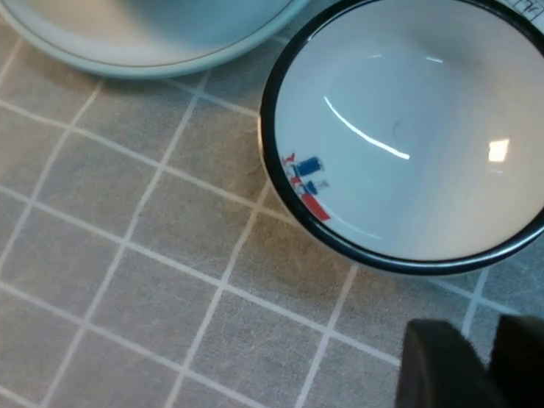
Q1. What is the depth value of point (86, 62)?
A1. Roughly 31 cm

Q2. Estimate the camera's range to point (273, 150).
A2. Roughly 25 cm

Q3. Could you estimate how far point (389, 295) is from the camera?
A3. Roughly 28 cm

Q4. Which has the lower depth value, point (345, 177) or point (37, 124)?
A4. Point (345, 177)

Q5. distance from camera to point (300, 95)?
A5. Roughly 26 cm

